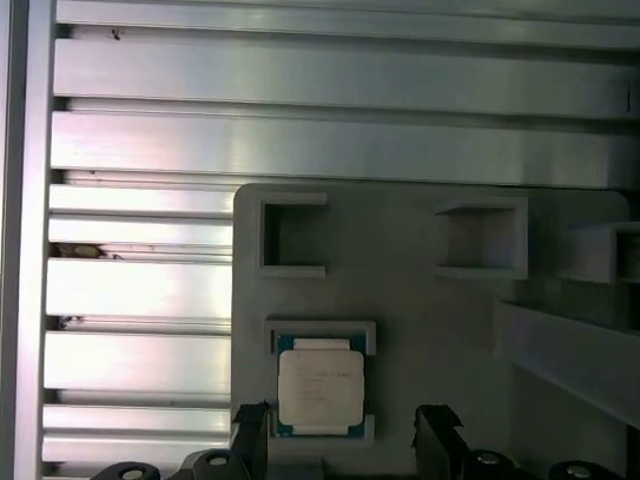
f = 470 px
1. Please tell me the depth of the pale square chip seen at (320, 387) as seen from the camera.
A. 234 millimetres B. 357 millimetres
A. 234 millimetres
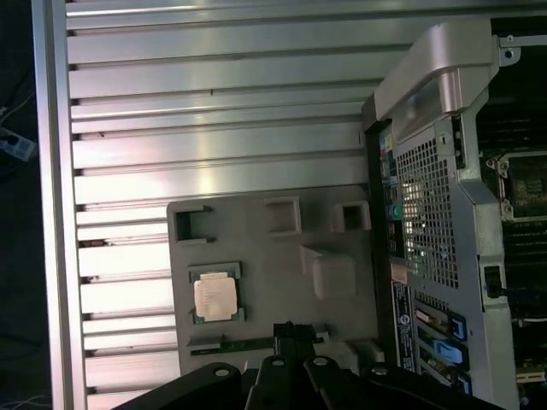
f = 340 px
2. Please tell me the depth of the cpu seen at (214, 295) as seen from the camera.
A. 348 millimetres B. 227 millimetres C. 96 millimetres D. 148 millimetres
A. 348 millimetres
